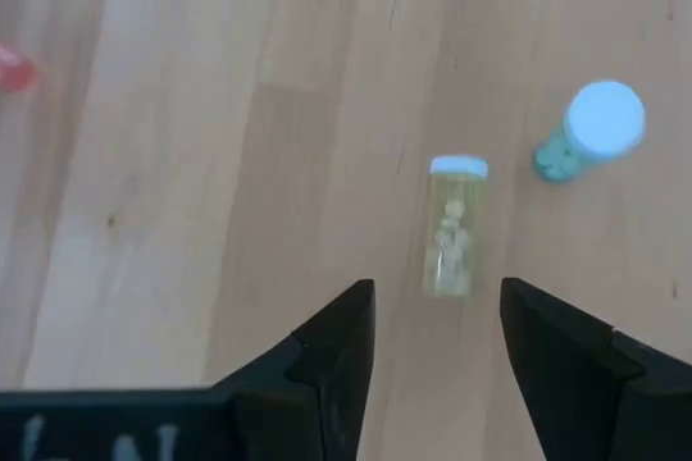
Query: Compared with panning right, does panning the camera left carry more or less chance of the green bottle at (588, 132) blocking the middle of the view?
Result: Less
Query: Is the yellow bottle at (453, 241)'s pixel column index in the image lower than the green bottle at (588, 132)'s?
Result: Yes
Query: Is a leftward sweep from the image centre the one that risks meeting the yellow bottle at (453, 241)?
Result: No
